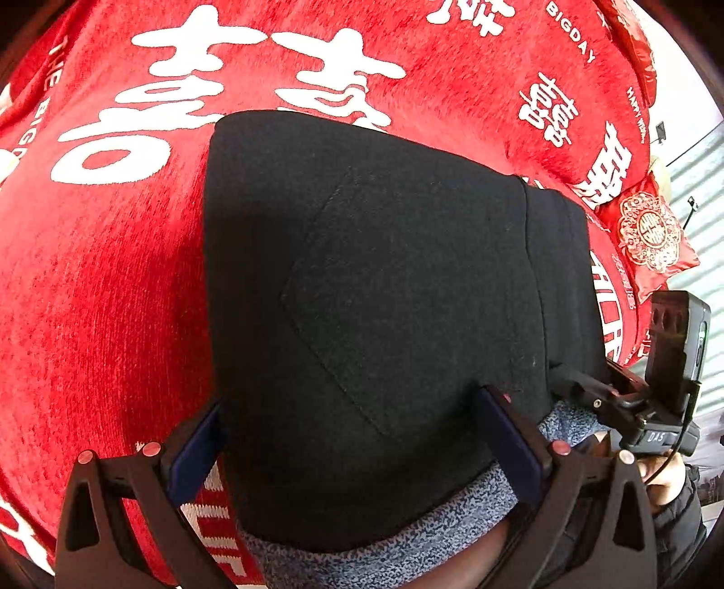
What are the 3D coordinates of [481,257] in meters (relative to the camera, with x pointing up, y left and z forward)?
(0.024, -0.060, 0.122)

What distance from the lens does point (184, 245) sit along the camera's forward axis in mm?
116

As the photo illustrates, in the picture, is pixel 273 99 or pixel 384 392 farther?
pixel 273 99

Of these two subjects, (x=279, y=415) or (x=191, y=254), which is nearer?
(x=279, y=415)

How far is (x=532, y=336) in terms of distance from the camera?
0.129 meters

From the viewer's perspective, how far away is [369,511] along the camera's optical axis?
0.279 ft

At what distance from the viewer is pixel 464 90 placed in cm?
30.7

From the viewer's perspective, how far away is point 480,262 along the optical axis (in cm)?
12.2

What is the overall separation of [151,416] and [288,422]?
6.3cm

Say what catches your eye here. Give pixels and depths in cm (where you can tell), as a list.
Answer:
- red blanket (113, 272)
- red embroidered cushion (652, 236)
- black pants (385, 295): 10.1 cm

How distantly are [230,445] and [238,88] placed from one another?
30.0 centimetres

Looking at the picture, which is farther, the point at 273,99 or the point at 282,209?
the point at 273,99

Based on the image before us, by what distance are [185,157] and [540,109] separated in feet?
2.031

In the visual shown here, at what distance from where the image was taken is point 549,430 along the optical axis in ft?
0.410

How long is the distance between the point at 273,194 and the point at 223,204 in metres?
0.020

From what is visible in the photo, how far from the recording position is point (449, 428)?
101 millimetres

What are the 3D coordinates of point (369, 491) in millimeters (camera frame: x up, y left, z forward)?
(-68, -5, 87)

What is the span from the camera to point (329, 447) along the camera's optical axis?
0.283ft
